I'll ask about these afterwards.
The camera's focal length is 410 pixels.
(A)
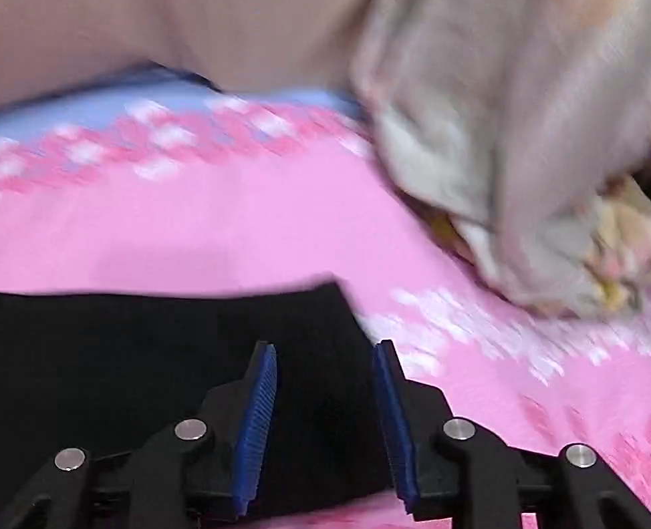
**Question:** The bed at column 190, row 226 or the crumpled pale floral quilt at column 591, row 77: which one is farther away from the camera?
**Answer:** The bed

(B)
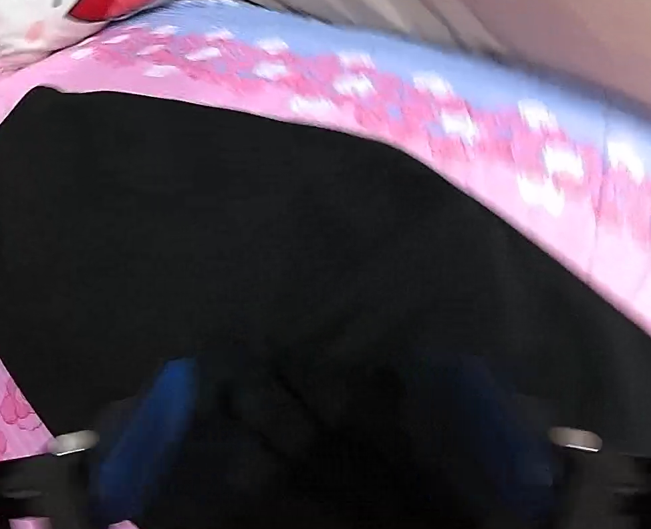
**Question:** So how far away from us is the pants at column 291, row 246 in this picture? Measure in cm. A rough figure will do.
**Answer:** 22 cm

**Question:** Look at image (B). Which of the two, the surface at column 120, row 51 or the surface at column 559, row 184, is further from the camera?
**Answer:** The surface at column 120, row 51

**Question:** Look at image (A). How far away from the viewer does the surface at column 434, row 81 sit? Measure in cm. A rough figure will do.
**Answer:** 30 cm

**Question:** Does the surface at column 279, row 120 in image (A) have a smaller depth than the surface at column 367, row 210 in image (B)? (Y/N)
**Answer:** N

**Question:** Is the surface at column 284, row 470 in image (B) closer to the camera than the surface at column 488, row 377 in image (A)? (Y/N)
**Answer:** Y

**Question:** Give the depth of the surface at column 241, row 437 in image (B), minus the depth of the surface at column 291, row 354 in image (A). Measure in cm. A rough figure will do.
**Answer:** -6 cm

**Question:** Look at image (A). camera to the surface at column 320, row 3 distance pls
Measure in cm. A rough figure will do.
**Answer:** 36 cm

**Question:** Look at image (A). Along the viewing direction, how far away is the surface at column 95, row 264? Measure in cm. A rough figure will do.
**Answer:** 26 cm

